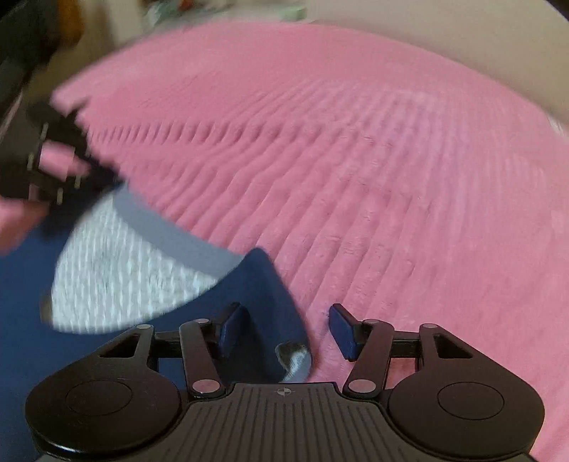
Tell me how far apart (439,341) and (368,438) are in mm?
55

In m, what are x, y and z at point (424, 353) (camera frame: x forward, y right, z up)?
(0.068, 0.044, -0.032)

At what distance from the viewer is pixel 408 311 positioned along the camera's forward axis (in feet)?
0.456

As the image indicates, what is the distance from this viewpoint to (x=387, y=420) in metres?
0.045

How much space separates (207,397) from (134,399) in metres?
0.018

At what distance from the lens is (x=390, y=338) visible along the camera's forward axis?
8.0 centimetres

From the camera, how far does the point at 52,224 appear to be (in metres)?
0.192

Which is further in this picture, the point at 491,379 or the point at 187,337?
the point at 187,337

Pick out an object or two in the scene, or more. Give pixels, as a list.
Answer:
- garment (263,284)

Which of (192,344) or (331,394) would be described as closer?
(331,394)

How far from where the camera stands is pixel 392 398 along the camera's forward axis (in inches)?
1.98

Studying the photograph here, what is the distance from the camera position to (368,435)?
4.1 centimetres

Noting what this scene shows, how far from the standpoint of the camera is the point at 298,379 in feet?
0.366

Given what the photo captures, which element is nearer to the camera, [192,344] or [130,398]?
[130,398]

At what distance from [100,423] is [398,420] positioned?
0.063 meters

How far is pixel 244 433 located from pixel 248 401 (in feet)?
0.033

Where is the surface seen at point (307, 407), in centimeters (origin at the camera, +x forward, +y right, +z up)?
(5.1, 0.6, -3.5)

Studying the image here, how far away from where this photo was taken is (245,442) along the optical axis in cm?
4.0
